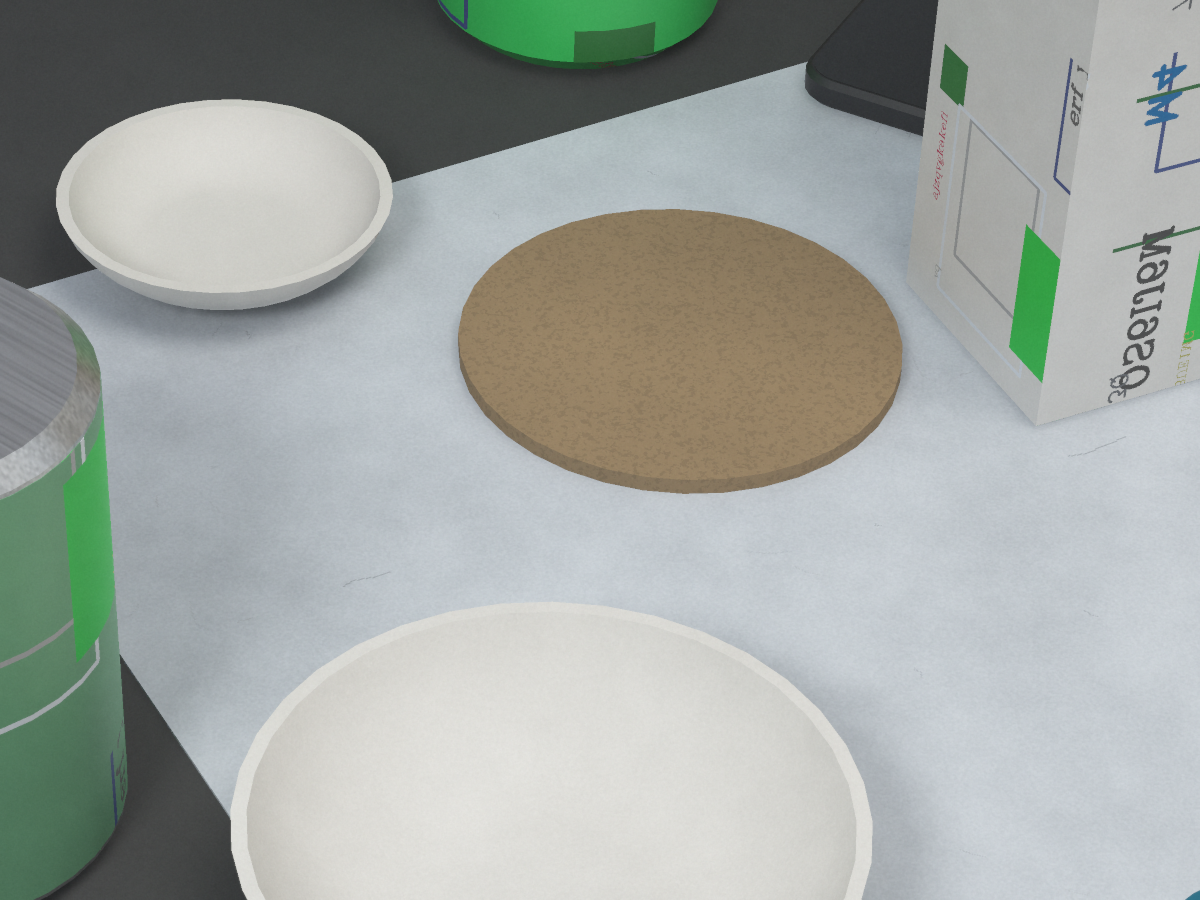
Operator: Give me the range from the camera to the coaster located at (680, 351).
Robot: ~81.7 cm
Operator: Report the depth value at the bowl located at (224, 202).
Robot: ~85.6 cm
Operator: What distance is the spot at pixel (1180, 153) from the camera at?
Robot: ~77.2 cm
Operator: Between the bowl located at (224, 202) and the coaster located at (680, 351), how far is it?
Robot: ~12.3 cm
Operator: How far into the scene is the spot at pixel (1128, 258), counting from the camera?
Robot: ~78.5 cm
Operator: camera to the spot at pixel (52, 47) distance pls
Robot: ~91.5 cm
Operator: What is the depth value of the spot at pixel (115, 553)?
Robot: ~76.1 cm
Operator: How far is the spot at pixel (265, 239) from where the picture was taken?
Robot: ~84.5 cm
